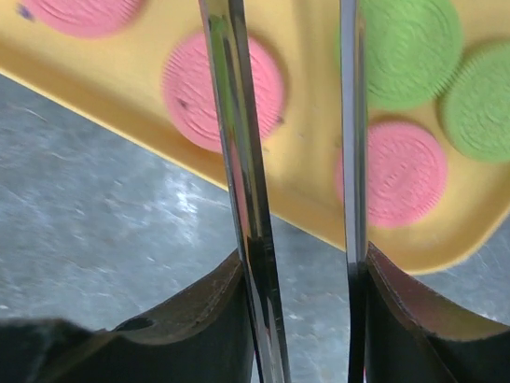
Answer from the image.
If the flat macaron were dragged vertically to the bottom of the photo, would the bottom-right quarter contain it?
yes
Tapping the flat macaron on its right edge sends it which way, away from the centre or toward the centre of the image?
toward the centre
